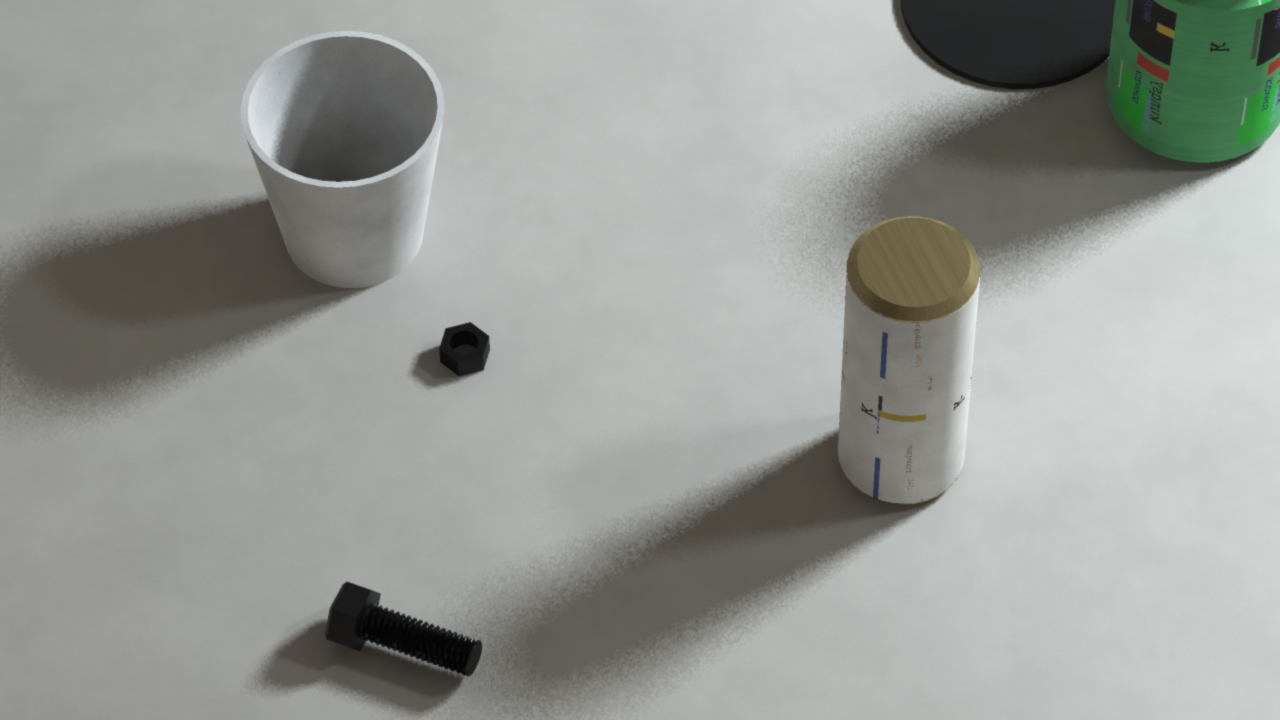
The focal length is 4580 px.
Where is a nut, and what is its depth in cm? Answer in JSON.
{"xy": [464, 338], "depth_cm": 195.7}
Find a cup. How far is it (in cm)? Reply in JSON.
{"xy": [343, 135], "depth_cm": 199.2}
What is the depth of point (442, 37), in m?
2.065
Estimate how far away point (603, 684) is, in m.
1.857
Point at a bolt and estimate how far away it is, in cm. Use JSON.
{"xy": [397, 631], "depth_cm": 185.2}
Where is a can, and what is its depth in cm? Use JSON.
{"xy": [907, 359], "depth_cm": 182.4}
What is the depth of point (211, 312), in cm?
197.2
